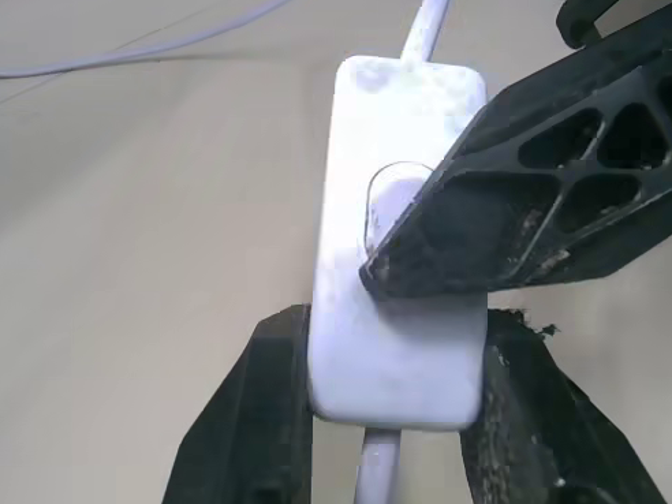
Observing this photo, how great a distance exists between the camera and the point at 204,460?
0.062m

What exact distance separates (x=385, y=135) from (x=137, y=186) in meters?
0.188

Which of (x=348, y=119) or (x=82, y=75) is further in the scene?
(x=82, y=75)

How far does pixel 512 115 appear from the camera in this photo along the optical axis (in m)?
0.064

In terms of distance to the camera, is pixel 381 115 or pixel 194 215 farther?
pixel 194 215

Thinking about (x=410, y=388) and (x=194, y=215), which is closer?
(x=410, y=388)

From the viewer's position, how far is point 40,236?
0.718 ft

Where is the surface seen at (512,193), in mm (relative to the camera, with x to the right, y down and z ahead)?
(21, -7, 65)

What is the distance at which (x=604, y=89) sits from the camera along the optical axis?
61 mm

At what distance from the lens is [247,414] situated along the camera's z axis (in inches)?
2.59

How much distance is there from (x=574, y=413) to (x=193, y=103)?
28.4 centimetres

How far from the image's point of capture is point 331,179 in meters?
0.085

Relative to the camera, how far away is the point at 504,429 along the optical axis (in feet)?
0.223

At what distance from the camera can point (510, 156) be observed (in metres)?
0.063

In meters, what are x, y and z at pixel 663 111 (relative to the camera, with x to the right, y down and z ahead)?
(0.037, -0.016, 0.061)

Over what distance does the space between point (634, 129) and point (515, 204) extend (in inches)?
0.62

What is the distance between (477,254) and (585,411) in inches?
0.95

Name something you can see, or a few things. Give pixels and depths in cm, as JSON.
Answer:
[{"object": "switch", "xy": [395, 351], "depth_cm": 7.6}]
